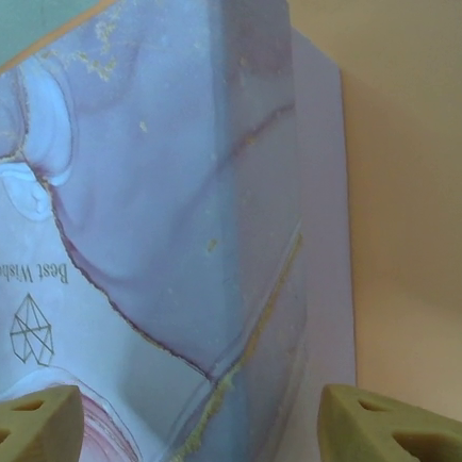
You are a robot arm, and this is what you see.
Projected onto the approach axis, the distance from the fingertips to the paper located at 435,160 comes to 4.7cm.
The distance from the fingertips to the box located at 180,213 is 4.3cm.
Judging by the wrist camera, the tool tip reaches alignment with the paper located at 435,160 by moving up.
